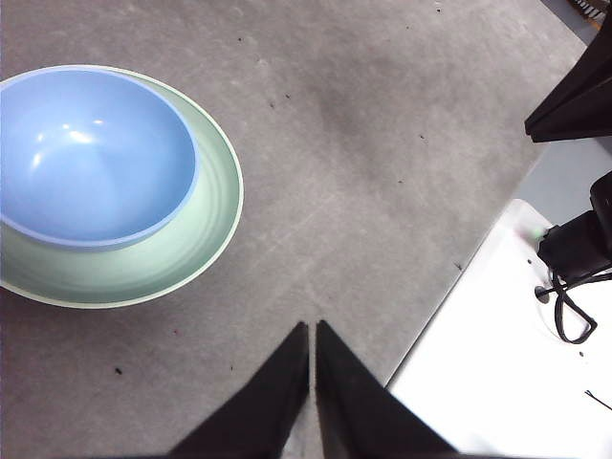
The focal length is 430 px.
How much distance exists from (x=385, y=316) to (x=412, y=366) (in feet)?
0.15

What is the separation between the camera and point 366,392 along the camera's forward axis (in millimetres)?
83

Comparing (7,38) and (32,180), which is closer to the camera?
(32,180)

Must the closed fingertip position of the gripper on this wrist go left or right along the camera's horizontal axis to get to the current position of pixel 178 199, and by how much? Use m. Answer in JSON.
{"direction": "left", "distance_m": 0.093}

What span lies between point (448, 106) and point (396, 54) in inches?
3.70

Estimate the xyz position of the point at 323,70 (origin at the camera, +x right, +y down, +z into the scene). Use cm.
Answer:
(1.2, -18.1, 49.1)

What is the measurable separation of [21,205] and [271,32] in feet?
1.05

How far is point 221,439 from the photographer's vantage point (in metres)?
0.07

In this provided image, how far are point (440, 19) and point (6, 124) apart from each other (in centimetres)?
58.3

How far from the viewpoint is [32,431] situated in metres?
0.26

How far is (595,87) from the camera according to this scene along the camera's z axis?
24.0 centimetres

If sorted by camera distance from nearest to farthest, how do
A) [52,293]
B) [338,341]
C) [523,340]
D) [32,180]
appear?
[338,341] → [52,293] → [32,180] → [523,340]

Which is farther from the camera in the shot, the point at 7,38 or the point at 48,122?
the point at 7,38

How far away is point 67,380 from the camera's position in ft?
0.90

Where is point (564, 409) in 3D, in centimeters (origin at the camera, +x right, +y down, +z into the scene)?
(24.0, 17.2, 41.7)

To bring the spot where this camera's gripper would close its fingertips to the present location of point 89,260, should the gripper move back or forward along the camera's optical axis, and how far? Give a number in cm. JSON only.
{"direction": "forward", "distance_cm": 15.3}

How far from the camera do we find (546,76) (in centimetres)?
69.2

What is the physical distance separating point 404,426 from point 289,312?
28.4 cm

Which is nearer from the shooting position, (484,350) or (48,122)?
(48,122)

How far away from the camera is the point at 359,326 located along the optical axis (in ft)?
1.22

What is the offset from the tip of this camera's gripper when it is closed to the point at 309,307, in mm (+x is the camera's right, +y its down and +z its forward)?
(-4, 35, 237)

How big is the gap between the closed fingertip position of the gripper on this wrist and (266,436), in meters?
0.05

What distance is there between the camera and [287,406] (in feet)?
0.27

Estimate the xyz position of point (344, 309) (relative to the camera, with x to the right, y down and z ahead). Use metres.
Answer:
(0.027, 0.068, 0.373)

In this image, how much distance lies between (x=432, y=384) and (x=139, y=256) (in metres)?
0.26

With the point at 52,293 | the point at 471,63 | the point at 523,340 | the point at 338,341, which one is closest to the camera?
the point at 338,341

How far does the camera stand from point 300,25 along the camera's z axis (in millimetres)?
509
